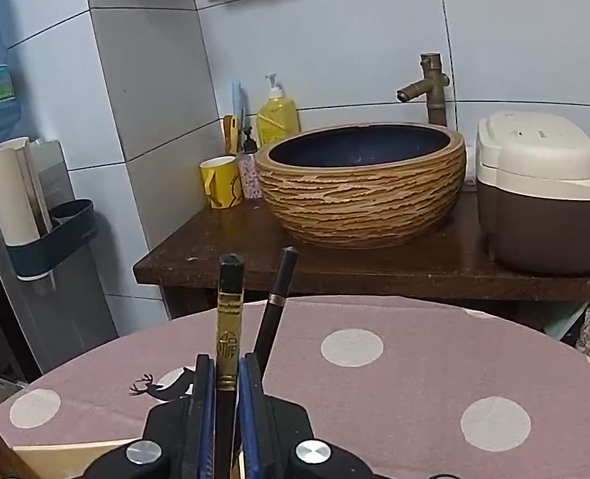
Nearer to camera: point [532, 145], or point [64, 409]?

point [64, 409]

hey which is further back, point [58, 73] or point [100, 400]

point [58, 73]

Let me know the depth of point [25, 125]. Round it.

0.78 meters

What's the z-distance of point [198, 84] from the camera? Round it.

0.99 meters

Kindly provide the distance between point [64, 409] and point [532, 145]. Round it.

0.65 meters

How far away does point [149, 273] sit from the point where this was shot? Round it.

0.76 meters

